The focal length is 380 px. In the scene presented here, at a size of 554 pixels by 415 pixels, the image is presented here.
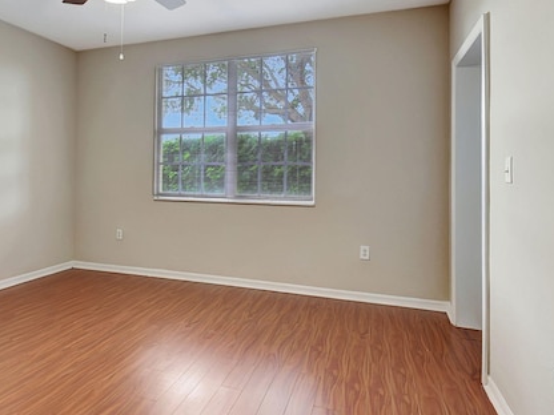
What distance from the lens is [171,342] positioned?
2.48 meters

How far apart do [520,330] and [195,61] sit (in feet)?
11.2

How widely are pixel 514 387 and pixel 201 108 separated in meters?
3.29

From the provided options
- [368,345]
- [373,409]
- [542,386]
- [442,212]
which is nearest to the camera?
[542,386]

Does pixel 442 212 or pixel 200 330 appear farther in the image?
pixel 442 212

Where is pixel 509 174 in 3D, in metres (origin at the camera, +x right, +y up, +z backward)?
(1.01, 0.15, -1.80)

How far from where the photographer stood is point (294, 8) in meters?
3.16

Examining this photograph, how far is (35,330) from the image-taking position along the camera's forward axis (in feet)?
8.24

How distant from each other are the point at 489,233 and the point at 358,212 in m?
1.42

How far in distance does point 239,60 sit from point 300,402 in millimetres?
3054

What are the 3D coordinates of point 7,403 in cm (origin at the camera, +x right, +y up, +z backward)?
(-129, -94, -170)

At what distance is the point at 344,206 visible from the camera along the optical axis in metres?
3.49

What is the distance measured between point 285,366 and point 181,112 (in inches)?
109

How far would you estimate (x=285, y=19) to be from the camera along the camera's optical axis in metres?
3.38

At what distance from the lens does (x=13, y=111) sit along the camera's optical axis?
11.0ft

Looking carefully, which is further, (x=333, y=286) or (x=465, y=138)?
(x=333, y=286)

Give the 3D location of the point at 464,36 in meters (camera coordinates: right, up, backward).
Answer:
(1.24, 1.16, -2.63)

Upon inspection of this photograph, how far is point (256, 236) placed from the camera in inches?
146

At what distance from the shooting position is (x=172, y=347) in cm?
241

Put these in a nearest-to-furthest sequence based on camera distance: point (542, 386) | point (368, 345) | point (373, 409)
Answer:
1. point (542, 386)
2. point (373, 409)
3. point (368, 345)

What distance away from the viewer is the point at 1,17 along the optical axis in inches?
121

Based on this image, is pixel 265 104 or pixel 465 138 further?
pixel 265 104

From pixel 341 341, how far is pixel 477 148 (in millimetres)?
1678
